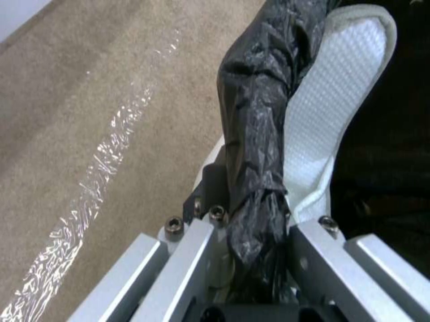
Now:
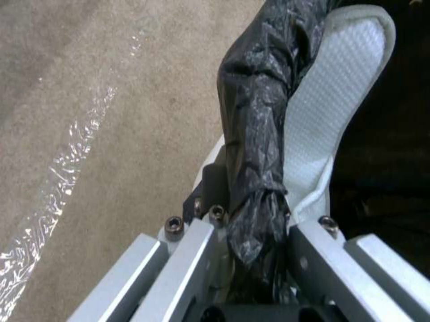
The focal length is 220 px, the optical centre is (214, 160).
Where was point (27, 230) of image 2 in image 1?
[74, 212]
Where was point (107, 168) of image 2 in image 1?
[146, 160]
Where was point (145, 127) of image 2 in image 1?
[182, 123]
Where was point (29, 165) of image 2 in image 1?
[77, 151]
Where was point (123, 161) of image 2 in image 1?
[161, 154]
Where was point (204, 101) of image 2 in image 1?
hidden
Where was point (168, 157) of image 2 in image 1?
[204, 154]
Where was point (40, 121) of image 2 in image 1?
[87, 111]
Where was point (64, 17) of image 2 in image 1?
[110, 16]
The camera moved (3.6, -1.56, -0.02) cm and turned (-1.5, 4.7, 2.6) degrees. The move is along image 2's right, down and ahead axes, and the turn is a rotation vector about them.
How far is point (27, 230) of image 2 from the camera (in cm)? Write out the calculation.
Same point in image 1: (74, 212)
Lens distortion: small, but non-square pixels can throw off triangulation
Depth by eye ≈ 33.7 cm
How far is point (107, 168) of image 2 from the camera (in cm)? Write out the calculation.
Same point in image 1: (146, 160)
Lens distortion: small
With the camera's turn undone = (146, 160) rotated by (1.5, -4.7, -2.6) degrees = (126, 158)
Disparity in x = 126 - 107 = 19 px
Pixels from centre = 126 - 214 = -88 px
Depth = (focal length · move right - pixels from centre · move ahead) / disparity = (220 · 3.6 - (-88) · (-0.02)) / 19 = (792 - 1.76) / 19 = 790.24 / 19 = 41.6 cm
